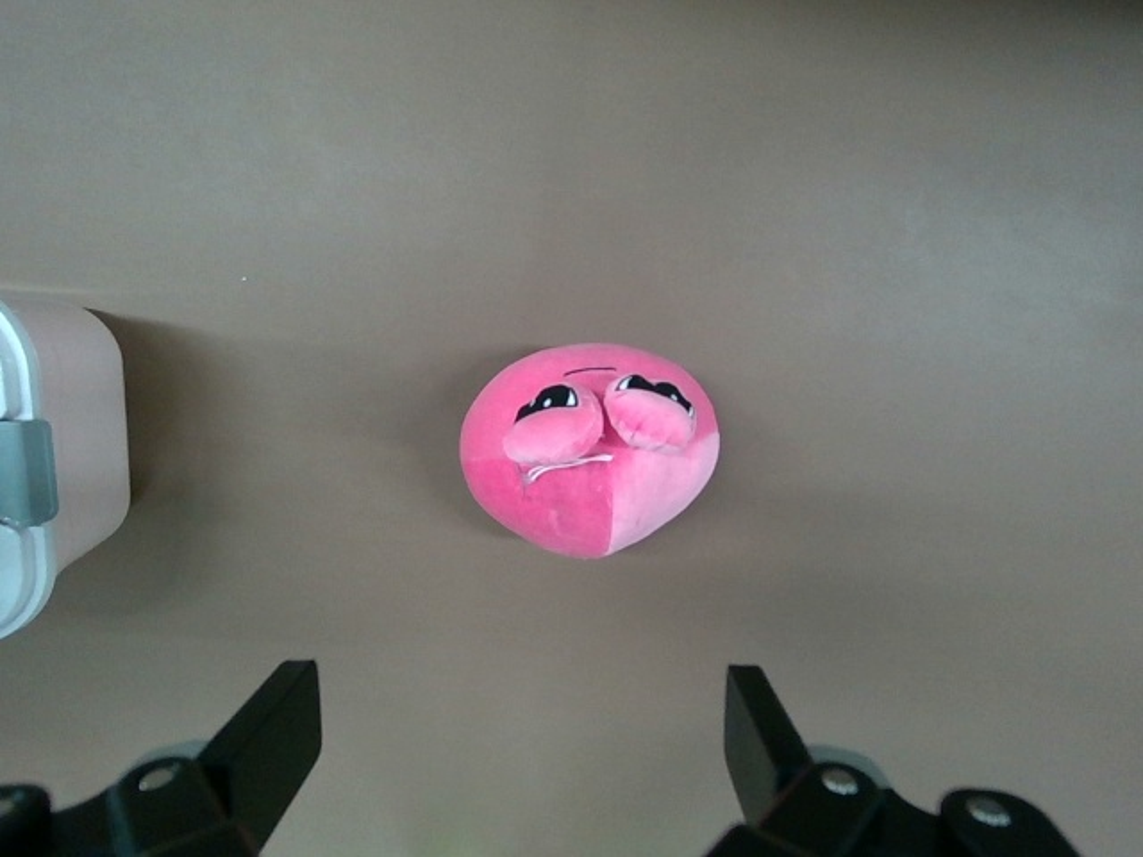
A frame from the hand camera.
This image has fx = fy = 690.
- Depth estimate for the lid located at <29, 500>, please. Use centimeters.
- 41.3 cm
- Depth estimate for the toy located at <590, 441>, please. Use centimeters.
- 38.9 cm
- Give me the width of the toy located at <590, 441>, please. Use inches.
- 7.0 in
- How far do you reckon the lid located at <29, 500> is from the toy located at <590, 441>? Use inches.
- 13.4 in
